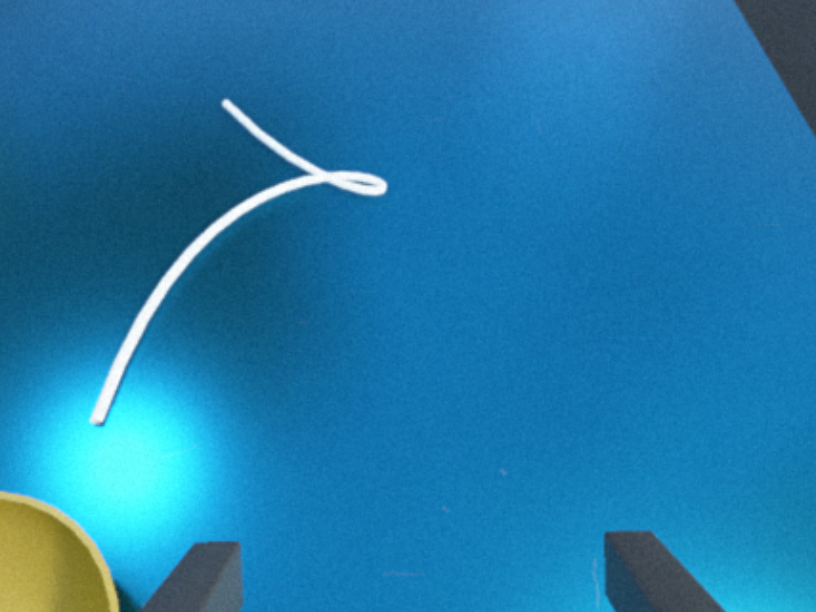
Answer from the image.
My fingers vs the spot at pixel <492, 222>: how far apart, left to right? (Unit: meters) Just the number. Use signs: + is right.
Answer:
+0.058
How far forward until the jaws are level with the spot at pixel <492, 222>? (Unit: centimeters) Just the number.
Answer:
33.3
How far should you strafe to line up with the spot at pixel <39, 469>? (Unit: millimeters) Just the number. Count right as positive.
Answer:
-194
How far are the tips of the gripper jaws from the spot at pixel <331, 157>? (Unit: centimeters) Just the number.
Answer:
39.7
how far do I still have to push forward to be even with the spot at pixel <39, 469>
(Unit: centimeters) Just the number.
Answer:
18.4
